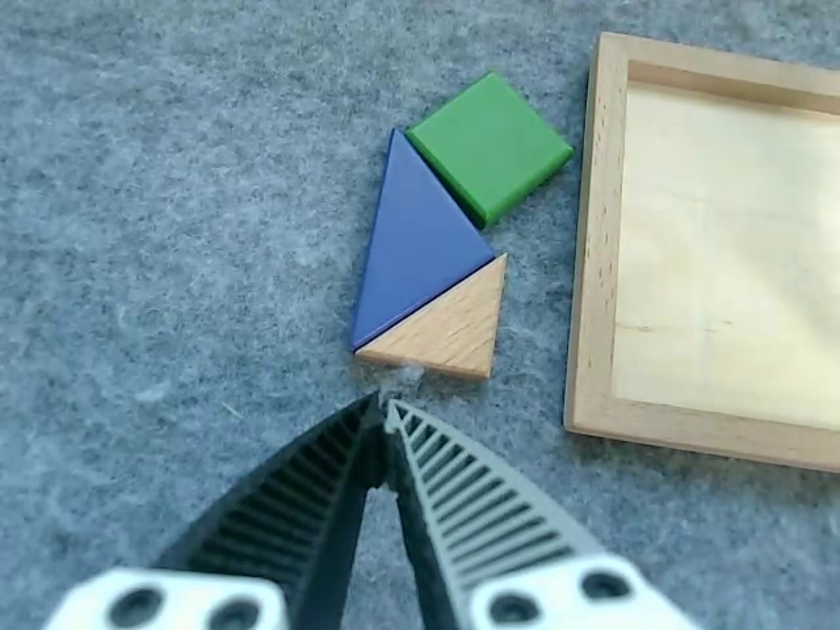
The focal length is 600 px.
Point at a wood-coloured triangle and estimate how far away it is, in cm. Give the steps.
Pixel: (453, 330)
Opposite edges: (430, 303), (480, 378)
Size in the image = sqrt((480 - 430)^2 + (378 - 303)^2) = 90 px
Real size ≈ 2.2 cm
Depth = focal length * real size / size in the image = 600 * 2.2 / 90 = 14.7 cm
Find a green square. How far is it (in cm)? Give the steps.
Pixel: (488, 146)
Opposite edges: (454, 99), (529, 192)
Size in the image = sqrt((529 - 454)^2 + (192 - 99)^2) = 119 px
Real size ≈ 3.2 cm
Depth = focal length * real size / size in the image = 600 * 3.2 / 119 = 16.1 cm
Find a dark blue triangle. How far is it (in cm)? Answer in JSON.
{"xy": [418, 242], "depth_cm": 15.2}
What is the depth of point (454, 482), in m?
0.098
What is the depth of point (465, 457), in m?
0.105
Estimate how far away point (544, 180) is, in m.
0.165
